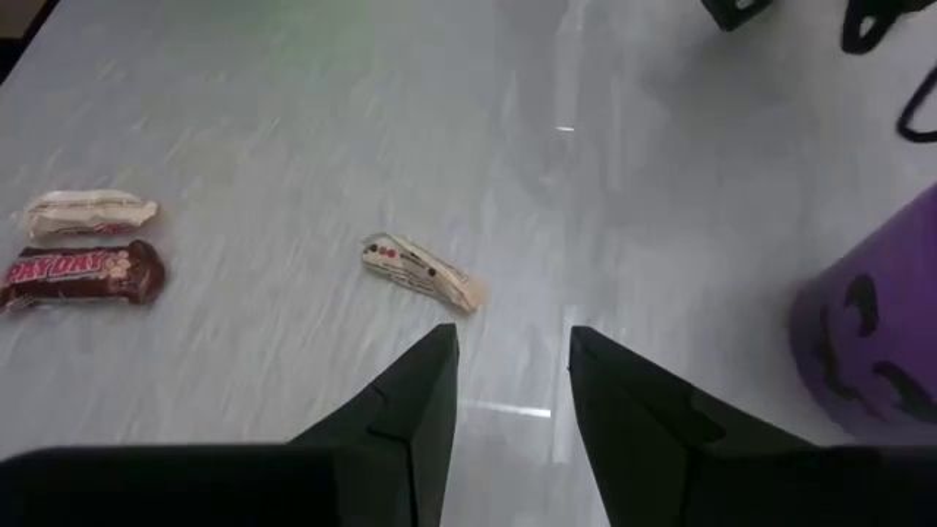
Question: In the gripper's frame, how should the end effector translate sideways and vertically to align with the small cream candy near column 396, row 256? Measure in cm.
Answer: left by 5.4, then down by 3.6

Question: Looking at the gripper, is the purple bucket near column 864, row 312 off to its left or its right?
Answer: right

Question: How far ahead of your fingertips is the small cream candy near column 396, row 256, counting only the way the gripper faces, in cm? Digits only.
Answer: 16.3

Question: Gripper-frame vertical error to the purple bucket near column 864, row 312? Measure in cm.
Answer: down by 3.7

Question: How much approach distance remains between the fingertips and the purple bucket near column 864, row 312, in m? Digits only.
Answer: 0.094

